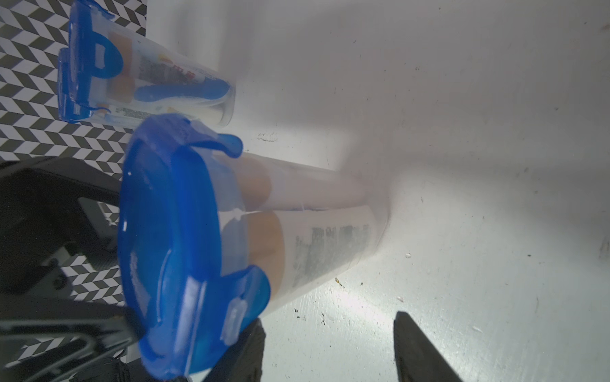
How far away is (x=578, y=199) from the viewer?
0.109m

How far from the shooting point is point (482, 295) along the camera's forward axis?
0.133 m

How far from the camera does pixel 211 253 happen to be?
66mm

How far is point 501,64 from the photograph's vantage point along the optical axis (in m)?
0.132

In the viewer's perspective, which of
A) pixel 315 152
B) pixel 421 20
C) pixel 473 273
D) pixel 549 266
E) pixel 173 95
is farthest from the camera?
pixel 173 95

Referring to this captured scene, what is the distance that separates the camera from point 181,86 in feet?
0.879

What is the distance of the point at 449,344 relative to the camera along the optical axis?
14.3 centimetres

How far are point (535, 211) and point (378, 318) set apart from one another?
0.399 feet

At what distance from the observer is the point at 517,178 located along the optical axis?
12.5cm

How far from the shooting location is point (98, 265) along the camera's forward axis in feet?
0.507

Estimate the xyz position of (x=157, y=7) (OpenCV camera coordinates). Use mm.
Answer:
(-325, -376, 530)

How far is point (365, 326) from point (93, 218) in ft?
0.668

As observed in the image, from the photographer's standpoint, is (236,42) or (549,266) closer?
(549,266)

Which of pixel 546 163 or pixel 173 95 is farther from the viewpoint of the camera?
pixel 173 95

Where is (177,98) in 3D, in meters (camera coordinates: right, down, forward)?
(-0.144, -0.097, 0.268)

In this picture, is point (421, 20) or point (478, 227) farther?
point (421, 20)

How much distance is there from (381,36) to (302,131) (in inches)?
3.94

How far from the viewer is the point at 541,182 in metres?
0.118

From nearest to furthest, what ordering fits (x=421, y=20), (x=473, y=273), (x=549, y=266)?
(x=549, y=266)
(x=473, y=273)
(x=421, y=20)

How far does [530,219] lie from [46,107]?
794 mm

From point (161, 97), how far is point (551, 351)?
1.198ft

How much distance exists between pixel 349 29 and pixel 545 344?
0.243 meters

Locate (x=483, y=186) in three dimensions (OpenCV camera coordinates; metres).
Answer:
(0.110, -0.002, 0.135)
